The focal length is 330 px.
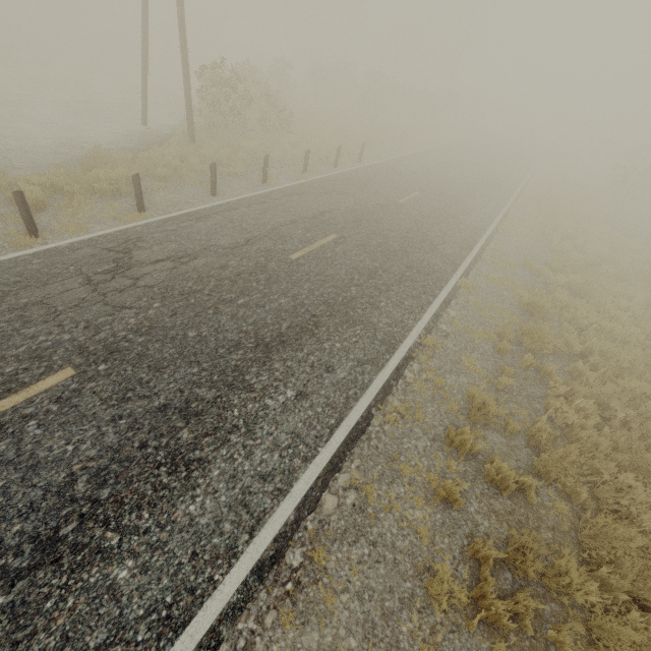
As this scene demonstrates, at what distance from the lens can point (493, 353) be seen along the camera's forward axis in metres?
7.64

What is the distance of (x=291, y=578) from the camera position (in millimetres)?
3701

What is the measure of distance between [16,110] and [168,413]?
1827 centimetres

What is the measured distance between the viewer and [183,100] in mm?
21922

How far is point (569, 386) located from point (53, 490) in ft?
29.6

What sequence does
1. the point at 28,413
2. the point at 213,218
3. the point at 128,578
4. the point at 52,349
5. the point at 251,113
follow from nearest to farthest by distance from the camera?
the point at 128,578
the point at 28,413
the point at 52,349
the point at 213,218
the point at 251,113

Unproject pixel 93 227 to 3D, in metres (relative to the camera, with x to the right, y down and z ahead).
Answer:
(-5.76, -2.43, 8.07)

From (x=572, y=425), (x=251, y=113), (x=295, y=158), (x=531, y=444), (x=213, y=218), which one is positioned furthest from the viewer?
(x=251, y=113)

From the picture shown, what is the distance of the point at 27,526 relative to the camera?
3377 millimetres

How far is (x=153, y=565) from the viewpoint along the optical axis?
340 cm

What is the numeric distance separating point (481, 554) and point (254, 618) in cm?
284

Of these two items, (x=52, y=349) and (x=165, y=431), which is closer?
(x=165, y=431)

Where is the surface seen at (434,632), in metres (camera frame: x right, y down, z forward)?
(1.22, 3.42, 3.63)

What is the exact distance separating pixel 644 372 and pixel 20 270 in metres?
13.9

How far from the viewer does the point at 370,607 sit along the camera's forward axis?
144 inches

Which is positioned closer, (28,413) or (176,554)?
(176,554)

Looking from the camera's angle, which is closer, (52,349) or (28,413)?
(28,413)

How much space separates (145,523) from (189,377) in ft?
6.64

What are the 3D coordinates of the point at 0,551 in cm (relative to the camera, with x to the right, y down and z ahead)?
(-319, 222, 319)

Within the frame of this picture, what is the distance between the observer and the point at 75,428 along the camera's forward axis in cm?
418

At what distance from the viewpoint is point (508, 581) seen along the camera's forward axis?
416 centimetres
